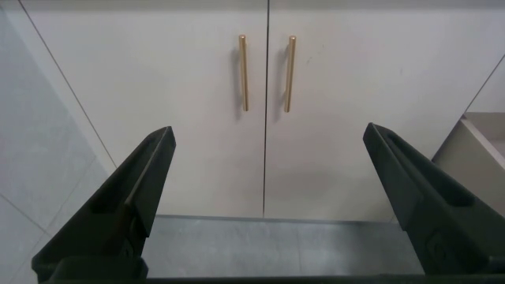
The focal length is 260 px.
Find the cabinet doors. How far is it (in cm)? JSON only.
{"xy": [356, 94], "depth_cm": 46.6}
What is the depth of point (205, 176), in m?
0.666
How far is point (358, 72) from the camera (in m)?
0.435
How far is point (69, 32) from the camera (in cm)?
41.8
